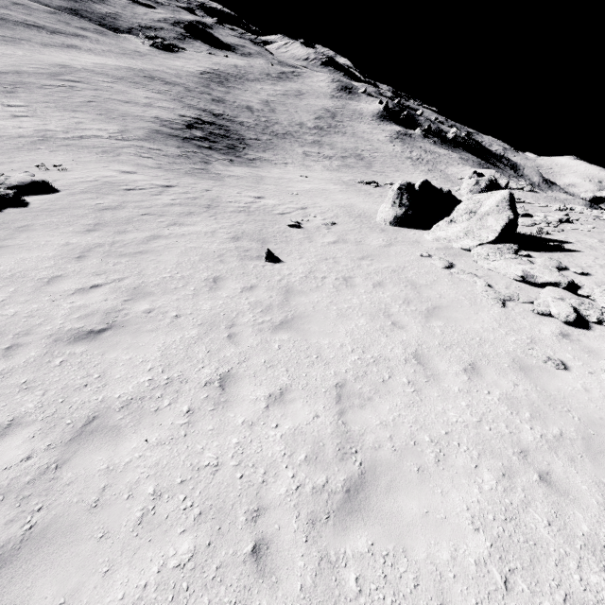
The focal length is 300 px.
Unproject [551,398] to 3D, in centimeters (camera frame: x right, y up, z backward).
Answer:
(486, -187, -591)

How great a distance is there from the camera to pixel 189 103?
48.0 metres

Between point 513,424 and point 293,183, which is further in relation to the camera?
point 293,183

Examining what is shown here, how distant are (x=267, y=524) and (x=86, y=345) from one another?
5.03 meters

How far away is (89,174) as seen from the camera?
16688mm

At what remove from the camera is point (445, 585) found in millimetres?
3393

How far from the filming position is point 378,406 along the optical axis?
218 inches

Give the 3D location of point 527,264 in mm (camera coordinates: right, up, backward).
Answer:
(8129, 1386, -10953)

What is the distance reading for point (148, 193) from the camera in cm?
1578

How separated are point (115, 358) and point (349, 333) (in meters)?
5.09

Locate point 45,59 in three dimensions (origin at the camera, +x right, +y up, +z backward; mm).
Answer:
(-39585, 37544, -46656)

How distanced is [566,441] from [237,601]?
551cm

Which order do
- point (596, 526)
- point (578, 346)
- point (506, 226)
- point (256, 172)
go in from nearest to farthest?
point (596, 526) → point (578, 346) → point (506, 226) → point (256, 172)

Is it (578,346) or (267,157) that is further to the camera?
(267,157)

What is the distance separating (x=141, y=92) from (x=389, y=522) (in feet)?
181

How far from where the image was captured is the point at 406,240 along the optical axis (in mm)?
14469

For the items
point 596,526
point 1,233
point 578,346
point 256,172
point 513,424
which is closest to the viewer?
point 596,526

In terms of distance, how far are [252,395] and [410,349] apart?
383 centimetres

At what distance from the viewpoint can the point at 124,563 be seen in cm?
338

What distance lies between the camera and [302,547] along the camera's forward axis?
3.63m

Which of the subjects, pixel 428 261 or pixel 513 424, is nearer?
pixel 513 424

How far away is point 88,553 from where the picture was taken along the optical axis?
3.43m

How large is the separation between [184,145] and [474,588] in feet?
112
